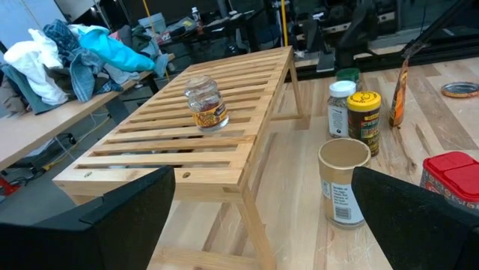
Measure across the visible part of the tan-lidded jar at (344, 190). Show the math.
Actual size ≈ 12.2 cm
Edge pixels: (344, 138), (344, 227)
Size in pixels = 227 − 138 = 89 px
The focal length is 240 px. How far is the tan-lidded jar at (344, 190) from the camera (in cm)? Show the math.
Depth = focal length × actual size ÷ size in pixels = 240 × 12.2 ÷ 89 = 32.9 cm
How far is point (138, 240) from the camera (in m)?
0.07
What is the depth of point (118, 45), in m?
1.21
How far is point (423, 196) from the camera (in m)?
0.07
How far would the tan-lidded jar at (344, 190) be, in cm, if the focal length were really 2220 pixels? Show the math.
Depth = focal length × actual size ÷ size in pixels = 2220 × 12.2 ÷ 89 = 304.3 cm
